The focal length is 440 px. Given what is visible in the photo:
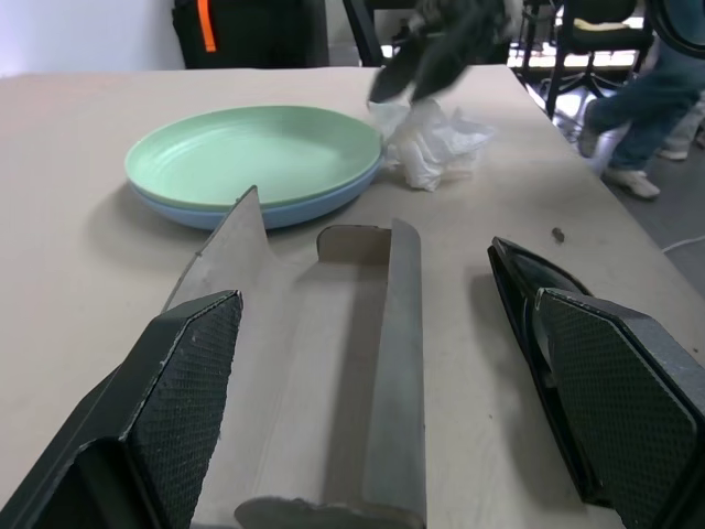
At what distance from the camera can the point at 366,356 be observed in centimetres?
18.2

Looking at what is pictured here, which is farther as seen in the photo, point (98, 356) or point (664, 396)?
point (98, 356)

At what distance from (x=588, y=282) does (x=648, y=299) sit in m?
0.026

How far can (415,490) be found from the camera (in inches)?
4.41

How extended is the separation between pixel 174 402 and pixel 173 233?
0.223 meters

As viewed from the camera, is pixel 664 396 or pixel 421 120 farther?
pixel 421 120

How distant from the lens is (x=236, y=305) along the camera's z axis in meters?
0.101

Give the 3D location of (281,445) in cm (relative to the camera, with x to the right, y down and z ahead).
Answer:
(-2.5, 6.2, 15.2)

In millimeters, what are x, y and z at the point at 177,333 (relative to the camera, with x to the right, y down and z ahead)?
(-29, 11, 71)

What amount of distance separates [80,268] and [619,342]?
266 mm

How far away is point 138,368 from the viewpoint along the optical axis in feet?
0.213

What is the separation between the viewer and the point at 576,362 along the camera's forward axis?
0.084 m

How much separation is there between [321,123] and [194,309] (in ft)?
1.045

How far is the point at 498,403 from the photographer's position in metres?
0.160

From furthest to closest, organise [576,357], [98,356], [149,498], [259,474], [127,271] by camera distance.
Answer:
[127,271] > [98,356] > [259,474] > [576,357] > [149,498]

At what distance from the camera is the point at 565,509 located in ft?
0.422

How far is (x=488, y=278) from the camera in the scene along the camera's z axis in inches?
8.65
